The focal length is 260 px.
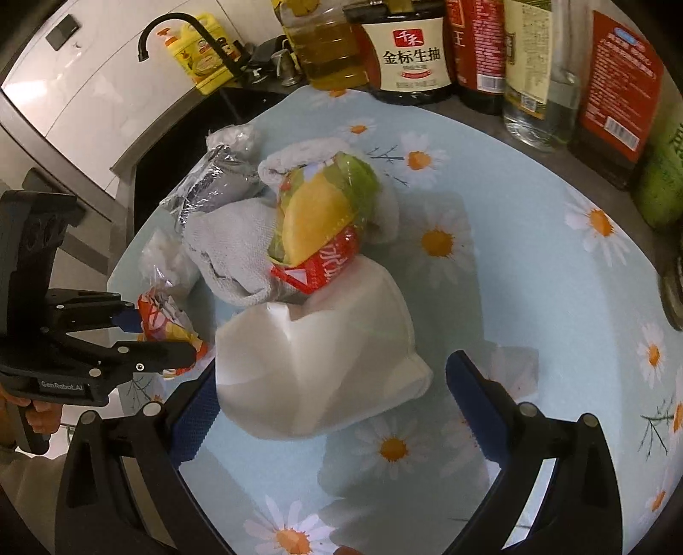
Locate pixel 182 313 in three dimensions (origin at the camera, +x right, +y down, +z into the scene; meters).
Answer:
(-0.101, 0.019, 0.147)

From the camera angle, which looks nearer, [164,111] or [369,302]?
[369,302]

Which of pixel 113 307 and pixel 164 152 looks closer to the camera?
pixel 113 307

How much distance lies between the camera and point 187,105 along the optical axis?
49.4cm

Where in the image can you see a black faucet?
(205,33)

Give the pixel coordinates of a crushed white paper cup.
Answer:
[316,363]

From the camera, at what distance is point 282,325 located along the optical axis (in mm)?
111

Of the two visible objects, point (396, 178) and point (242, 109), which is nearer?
point (396, 178)

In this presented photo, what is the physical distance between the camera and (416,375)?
3.84 inches

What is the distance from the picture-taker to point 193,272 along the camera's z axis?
0.587ft

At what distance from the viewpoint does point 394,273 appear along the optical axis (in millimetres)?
147

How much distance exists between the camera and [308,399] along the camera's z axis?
9.2cm

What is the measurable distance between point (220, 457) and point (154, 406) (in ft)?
0.341

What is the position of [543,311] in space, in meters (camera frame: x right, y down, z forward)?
(0.111, 0.015, 0.109)

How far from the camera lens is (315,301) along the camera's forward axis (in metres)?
0.118

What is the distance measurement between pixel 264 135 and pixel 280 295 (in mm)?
222

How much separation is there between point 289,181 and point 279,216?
18 mm

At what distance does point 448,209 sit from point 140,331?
236 millimetres

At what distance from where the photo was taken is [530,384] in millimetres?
98
